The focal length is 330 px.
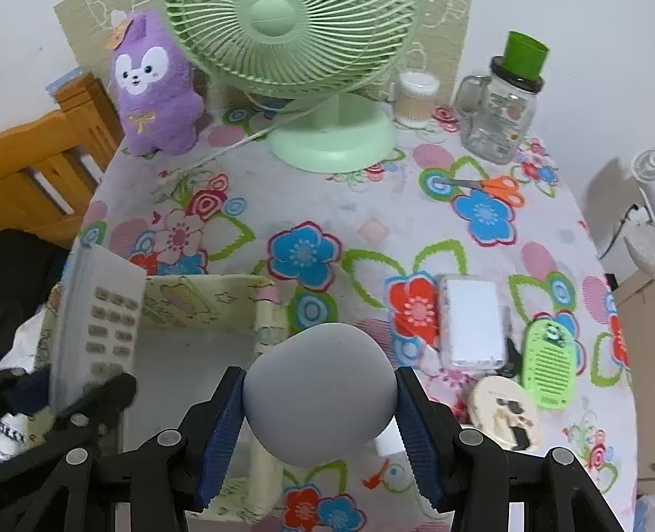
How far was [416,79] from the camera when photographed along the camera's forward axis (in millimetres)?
383

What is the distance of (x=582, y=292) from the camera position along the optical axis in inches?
11.93

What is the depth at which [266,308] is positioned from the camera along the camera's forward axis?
0.657 ft

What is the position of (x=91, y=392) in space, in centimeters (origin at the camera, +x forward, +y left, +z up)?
(10.7, 10.3, -5.3)

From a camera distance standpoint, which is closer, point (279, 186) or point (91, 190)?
point (279, 186)

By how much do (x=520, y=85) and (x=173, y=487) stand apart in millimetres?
440

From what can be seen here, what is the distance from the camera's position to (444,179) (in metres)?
0.383

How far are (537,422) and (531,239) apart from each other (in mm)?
218

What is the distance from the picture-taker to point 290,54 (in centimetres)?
21.9

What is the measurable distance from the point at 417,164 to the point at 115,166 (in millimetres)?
450

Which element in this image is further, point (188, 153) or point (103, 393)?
point (188, 153)

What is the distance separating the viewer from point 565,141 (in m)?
0.505

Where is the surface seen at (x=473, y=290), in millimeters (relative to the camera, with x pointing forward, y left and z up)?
(275, -132, -20)

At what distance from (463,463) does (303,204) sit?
0.325 meters

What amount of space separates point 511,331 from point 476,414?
0.107 metres

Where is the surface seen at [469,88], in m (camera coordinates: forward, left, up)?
(0.358, -0.188, 0.239)

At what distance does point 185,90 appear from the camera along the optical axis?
366 mm

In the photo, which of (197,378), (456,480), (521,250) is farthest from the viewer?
(521,250)

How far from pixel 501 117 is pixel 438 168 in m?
0.112

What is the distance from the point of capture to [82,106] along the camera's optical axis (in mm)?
360

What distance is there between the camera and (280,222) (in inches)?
13.75

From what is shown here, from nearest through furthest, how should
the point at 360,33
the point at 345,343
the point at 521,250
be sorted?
the point at 345,343, the point at 360,33, the point at 521,250

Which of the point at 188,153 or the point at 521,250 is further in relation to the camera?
the point at 188,153
